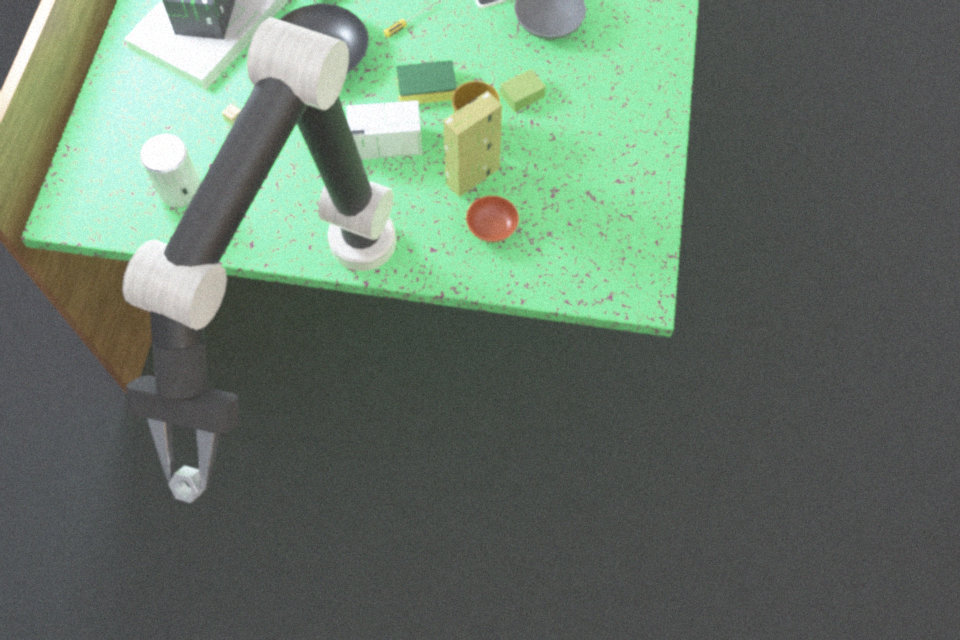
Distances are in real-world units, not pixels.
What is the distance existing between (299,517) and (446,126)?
984mm

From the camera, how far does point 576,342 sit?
2.337 m

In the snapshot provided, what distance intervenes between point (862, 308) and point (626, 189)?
0.946 meters

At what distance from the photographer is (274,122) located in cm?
116.6

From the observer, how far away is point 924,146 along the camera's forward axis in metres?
2.585

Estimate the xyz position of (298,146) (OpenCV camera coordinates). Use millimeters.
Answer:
(-314, -300, 1754)

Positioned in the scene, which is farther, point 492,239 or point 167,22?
point 167,22

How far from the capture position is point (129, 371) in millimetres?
2226

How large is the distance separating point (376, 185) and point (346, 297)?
865 millimetres

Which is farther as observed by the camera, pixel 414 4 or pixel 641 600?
pixel 641 600

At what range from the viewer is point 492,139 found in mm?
1640

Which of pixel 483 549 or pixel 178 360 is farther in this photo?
pixel 483 549

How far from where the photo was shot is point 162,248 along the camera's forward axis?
1204 millimetres

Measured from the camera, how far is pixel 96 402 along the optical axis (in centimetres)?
226.3

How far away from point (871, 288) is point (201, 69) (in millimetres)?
1590

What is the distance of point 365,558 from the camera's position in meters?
2.116

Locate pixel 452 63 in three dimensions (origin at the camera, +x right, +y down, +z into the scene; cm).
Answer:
(-4.9, -45.4, 179.6)

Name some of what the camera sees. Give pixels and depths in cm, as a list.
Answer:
- block (522,90): 177.5 cm
- screwdriver (401,24): 185.6 cm
